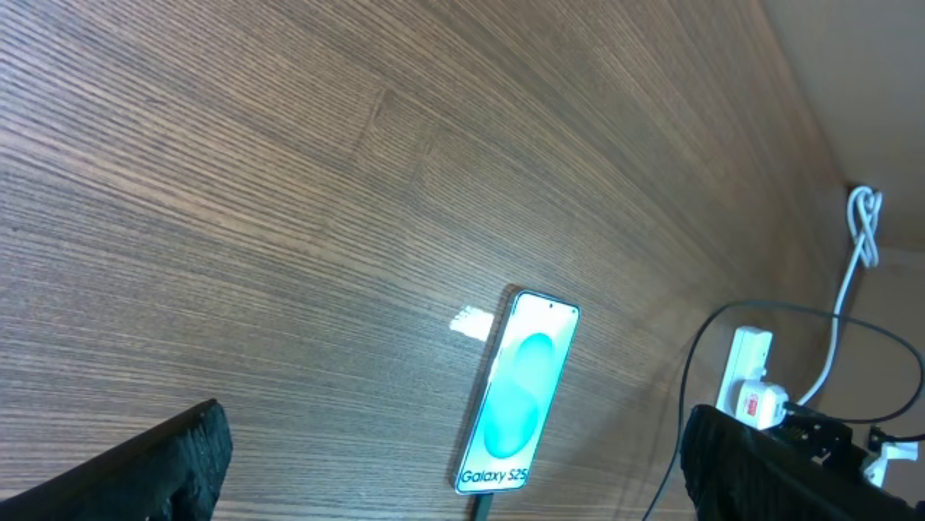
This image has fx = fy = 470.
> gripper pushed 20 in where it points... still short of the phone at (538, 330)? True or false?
False.
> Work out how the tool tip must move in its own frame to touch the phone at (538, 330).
It's 5.3 cm to the right, 11.7 cm down and 20.5 cm forward.
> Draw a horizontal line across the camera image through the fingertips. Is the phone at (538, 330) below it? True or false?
False.
